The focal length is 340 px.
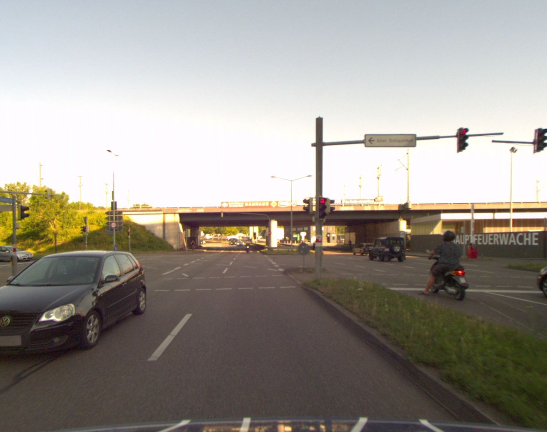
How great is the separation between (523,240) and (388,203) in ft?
77.6

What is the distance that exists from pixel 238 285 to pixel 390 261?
672 inches

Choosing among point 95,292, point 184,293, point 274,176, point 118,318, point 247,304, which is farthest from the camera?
point 274,176

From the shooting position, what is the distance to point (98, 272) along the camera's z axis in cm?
615

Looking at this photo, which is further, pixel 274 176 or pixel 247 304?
pixel 274 176

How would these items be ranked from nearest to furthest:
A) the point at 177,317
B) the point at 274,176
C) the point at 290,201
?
the point at 177,317
the point at 274,176
the point at 290,201

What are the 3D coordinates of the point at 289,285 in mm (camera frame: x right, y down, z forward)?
(562, 2545, 12446)

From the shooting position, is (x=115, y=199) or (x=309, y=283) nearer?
(x=309, y=283)

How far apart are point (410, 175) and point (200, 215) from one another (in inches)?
1309

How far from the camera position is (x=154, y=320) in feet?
23.1

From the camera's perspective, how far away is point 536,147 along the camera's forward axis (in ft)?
47.1

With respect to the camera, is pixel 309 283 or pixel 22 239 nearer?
pixel 309 283

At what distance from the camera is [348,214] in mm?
56408

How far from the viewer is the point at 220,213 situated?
56.9 meters

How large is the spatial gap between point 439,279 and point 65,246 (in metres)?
50.1

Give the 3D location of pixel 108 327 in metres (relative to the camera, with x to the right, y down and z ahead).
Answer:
(-2.76, 1.84, 5.38)

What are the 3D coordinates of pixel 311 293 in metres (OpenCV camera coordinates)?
(1.04, 2.21, 9.72)

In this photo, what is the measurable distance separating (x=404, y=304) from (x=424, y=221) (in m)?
45.0

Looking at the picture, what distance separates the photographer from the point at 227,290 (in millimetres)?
11522

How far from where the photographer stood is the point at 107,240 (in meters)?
47.1

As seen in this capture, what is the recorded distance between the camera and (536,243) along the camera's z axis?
99.4 ft

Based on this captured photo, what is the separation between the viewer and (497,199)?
53.5 metres

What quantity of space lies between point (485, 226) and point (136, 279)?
159ft
